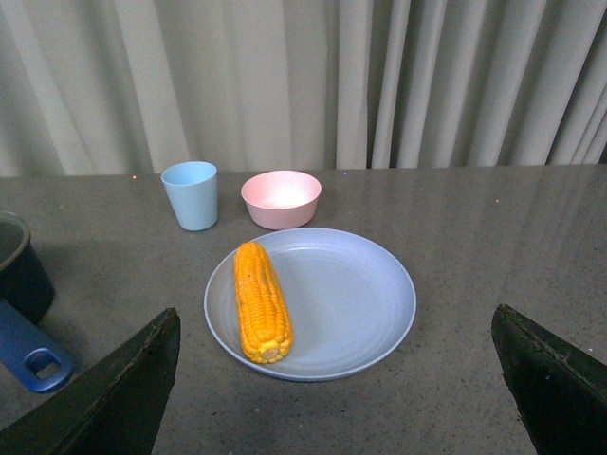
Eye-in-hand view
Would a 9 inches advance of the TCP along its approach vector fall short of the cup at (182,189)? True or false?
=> true
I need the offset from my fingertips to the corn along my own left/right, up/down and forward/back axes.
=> 1.7 inches to the left, 6.7 inches down, 7.0 inches forward
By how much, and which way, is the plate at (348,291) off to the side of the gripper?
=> 1.6 inches to the right
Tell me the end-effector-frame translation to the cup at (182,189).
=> 6.6 inches to the left, 5.1 inches down, 14.9 inches forward
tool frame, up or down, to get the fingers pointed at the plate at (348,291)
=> down
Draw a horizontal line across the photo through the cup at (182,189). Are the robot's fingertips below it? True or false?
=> true
